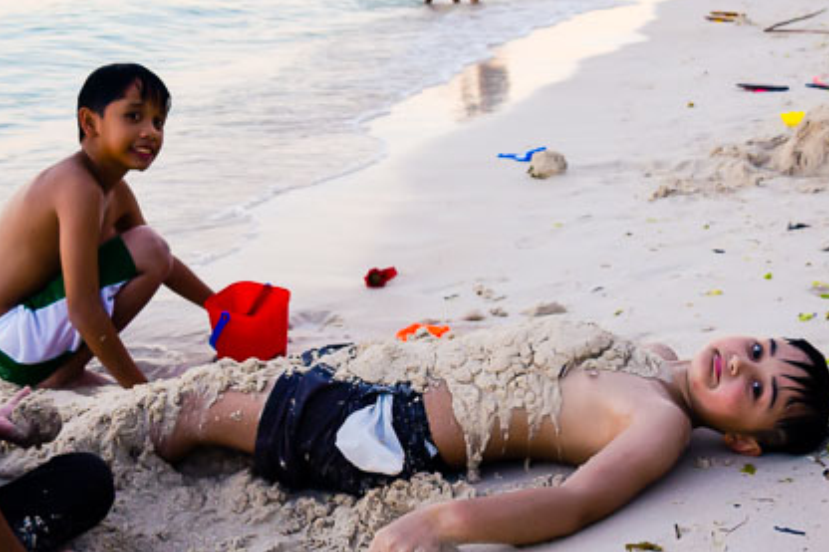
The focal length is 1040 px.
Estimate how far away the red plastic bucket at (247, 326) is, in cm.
388.7
